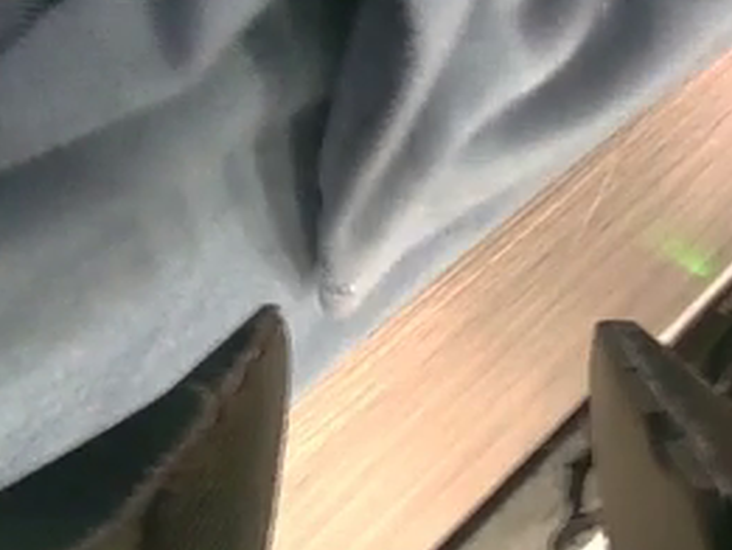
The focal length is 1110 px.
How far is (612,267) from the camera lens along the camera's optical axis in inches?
12.06

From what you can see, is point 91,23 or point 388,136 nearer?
point 91,23

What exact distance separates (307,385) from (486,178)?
55 mm

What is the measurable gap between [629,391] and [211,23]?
0.06 m

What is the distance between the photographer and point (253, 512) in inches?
4.98

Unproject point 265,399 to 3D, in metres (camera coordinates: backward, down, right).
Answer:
(-0.132, 0.014, -0.012)

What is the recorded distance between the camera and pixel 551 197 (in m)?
0.25

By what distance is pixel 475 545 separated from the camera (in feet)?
1.16

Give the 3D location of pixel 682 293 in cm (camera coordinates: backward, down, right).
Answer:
(-37.4, 0.6, 10.9)

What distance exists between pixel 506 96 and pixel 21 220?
0.07 meters

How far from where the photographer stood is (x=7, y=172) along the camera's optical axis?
12.7 cm

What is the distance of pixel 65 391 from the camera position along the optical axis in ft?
0.52

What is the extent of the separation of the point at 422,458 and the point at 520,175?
120 mm

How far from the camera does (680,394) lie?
10.6cm

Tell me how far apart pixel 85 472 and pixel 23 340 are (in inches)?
2.36

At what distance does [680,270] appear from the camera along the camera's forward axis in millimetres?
356

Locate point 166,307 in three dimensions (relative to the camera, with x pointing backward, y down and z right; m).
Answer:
(-0.164, 0.004, -0.029)

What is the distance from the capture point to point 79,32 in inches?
4.12

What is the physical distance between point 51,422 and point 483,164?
0.238ft
